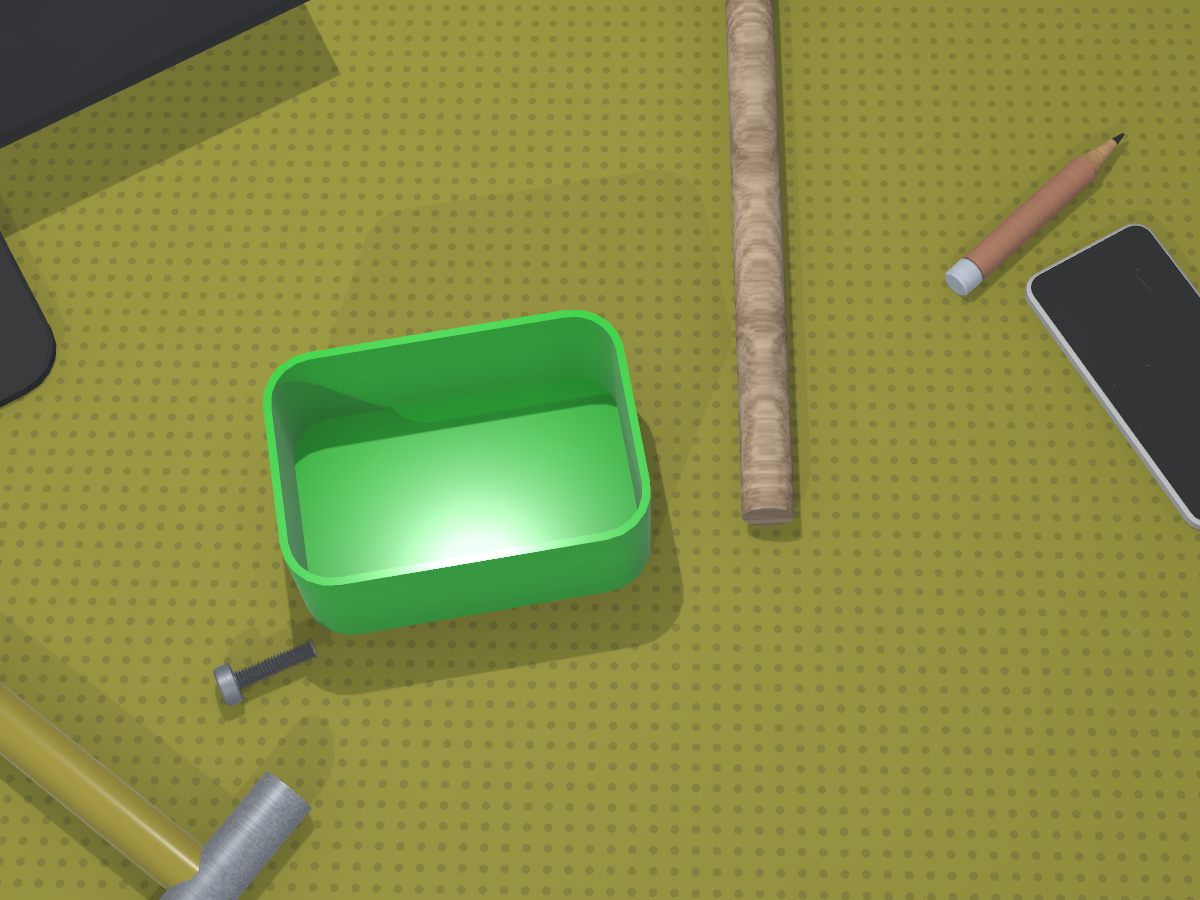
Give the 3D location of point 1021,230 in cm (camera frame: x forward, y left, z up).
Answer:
(106.2, -21.1, 11.0)

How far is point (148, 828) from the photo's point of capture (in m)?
0.94

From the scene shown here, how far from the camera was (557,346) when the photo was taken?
101.2 centimetres

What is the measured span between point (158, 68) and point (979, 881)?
1.785ft

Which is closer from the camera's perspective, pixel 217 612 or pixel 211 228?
pixel 217 612

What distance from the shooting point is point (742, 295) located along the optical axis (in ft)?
3.42

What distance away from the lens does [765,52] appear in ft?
3.59

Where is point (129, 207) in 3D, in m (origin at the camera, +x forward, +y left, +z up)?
(1.094, 0.243, 0.125)

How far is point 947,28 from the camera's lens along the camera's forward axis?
112.5 cm

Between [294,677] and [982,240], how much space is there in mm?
403

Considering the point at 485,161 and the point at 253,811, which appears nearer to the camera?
the point at 253,811

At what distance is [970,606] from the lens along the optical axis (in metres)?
1.00

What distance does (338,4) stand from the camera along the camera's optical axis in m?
1.14

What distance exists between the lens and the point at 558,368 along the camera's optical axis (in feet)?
3.40

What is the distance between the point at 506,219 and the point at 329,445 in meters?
0.15

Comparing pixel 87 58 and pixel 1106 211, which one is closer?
pixel 87 58

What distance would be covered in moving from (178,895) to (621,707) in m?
0.22
